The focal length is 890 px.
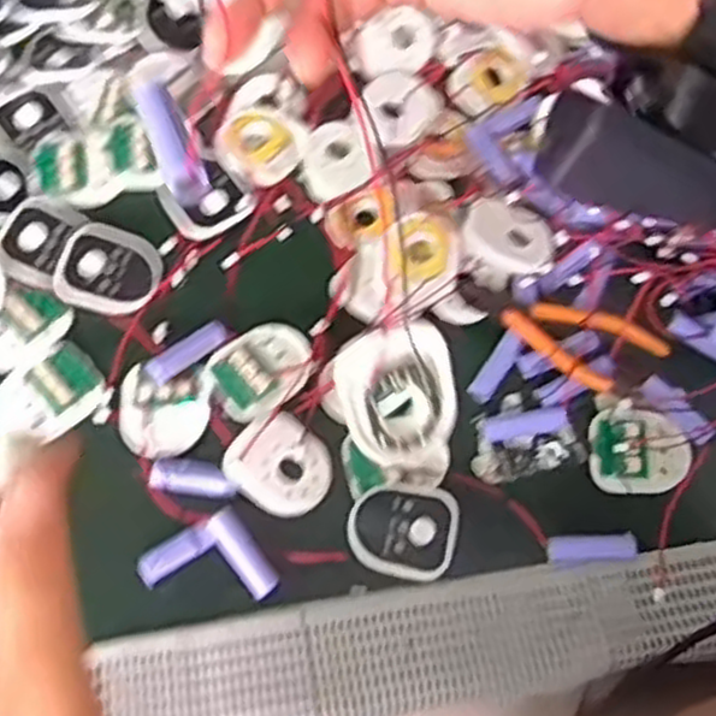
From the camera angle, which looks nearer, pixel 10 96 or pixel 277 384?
pixel 277 384

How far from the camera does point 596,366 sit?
532mm

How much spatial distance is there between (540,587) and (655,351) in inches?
6.37

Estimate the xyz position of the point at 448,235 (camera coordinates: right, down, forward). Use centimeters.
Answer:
(5.6, -7.6, 54.9)

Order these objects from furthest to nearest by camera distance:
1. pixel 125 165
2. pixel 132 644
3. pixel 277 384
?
pixel 125 165
pixel 277 384
pixel 132 644

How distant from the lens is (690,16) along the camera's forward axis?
253mm

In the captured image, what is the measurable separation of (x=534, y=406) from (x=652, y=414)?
0.233 feet

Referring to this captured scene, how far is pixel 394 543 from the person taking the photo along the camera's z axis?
48.1 cm

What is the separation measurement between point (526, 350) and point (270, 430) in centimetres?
16.0

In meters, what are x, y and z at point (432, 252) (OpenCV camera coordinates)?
(0.046, -0.065, 0.547)

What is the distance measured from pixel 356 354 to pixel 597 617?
22.2cm

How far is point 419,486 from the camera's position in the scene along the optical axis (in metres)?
0.498

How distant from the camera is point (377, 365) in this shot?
364 mm

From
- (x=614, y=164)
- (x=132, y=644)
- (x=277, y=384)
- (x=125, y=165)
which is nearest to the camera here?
(x=614, y=164)

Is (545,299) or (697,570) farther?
(545,299)

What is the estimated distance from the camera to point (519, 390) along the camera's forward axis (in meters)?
0.537

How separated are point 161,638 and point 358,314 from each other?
0.218 m

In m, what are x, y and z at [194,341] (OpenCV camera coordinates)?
(-0.096, -0.010, 0.528)

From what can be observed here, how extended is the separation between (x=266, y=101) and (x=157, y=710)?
15.15 inches

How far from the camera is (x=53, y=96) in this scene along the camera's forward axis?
60.1 centimetres

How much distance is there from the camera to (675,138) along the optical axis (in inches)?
10.07

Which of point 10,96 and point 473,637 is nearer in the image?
point 473,637

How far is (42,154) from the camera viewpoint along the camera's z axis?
58.5 cm
